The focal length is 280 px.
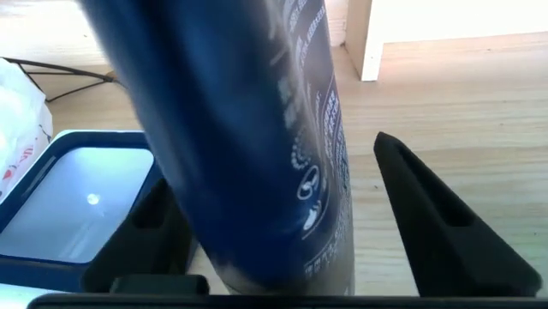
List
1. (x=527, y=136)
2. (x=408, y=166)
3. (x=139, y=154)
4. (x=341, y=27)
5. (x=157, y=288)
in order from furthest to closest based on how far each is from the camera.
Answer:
1. (x=341, y=27)
2. (x=527, y=136)
3. (x=139, y=154)
4. (x=408, y=166)
5. (x=157, y=288)

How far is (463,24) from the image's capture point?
1.224ft

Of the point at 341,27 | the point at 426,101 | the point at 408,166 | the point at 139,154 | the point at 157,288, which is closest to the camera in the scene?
the point at 157,288

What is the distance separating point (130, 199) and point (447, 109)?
284 millimetres

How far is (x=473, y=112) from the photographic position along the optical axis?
0.266 meters

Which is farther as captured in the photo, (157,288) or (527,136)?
(527,136)

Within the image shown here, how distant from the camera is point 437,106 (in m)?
0.278

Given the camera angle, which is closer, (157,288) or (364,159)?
(157,288)

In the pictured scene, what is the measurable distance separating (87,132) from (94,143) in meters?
0.013

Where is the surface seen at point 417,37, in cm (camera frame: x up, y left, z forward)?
(16.2, -20.1, 38.8)

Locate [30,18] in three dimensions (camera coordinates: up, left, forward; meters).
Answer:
(0.193, 0.347, 0.398)

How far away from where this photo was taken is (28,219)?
14.0cm

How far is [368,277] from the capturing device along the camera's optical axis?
6.60 inches

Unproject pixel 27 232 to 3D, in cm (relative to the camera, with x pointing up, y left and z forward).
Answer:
(-3.8, 11.9, 13.5)

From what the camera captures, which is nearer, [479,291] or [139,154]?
[479,291]

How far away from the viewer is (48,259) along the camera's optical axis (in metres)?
0.123

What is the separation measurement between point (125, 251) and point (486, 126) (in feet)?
0.968

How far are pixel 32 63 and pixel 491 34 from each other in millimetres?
670

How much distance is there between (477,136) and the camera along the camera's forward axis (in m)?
0.243

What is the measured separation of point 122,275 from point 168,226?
1.8 cm

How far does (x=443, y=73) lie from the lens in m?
0.318

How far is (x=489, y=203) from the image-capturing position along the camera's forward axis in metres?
0.195

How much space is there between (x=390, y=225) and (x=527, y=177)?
115mm
